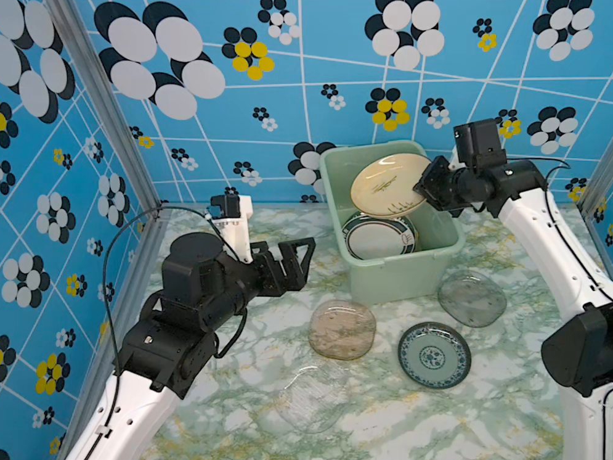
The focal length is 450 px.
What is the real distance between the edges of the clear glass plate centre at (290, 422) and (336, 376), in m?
0.124
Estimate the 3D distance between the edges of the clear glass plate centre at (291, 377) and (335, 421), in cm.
12.4
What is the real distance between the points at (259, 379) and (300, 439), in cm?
14.5
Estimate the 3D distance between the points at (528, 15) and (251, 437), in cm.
97.4
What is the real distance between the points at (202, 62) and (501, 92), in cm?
64.9
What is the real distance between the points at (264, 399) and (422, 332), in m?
0.357
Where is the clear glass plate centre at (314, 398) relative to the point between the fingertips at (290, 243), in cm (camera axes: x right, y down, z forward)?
2.4, 30.4, 20.3
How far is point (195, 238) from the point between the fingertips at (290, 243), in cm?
19.7
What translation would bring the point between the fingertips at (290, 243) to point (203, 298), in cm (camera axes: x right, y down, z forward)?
-7.8, 6.2, -17.9
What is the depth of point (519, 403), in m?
0.888
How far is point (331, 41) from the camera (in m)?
0.933
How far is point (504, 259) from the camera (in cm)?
111.9
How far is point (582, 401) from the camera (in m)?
0.581
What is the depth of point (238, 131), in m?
1.097
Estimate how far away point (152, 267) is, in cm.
110.9
